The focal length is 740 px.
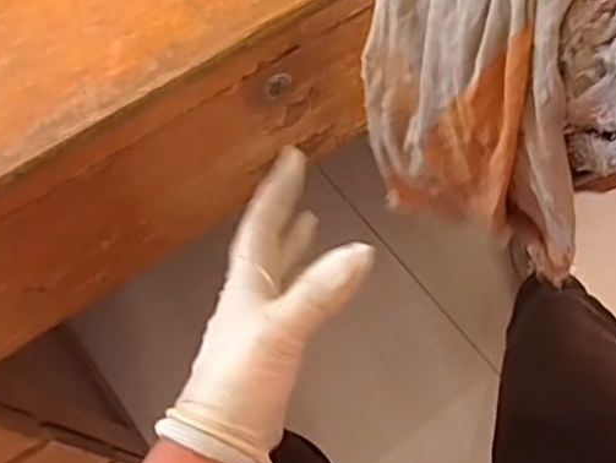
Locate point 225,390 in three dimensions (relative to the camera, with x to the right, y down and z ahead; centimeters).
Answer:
(-3.6, 7.4, 35.6)

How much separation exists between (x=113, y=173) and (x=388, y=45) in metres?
0.237

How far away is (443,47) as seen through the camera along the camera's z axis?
277 mm

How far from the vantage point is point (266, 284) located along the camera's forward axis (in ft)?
1.295

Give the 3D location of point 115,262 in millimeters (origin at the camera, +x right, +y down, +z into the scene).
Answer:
(-127, 23, 548)

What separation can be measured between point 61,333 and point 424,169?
0.772 meters

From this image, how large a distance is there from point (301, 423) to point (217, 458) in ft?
2.600

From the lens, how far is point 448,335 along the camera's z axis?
46.86 inches

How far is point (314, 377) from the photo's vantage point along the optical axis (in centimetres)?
120.3

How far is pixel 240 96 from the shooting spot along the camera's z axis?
19.23 inches

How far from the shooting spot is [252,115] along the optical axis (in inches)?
20.10

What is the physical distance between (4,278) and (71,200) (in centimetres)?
6.6

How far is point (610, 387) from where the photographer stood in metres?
0.598

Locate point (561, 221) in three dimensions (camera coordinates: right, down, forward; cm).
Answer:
(10.5, -0.5, 29.5)

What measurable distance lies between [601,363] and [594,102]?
1.400 feet

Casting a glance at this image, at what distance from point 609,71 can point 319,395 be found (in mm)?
973

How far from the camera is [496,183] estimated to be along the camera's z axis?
30.2 cm

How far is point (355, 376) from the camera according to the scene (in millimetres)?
1174
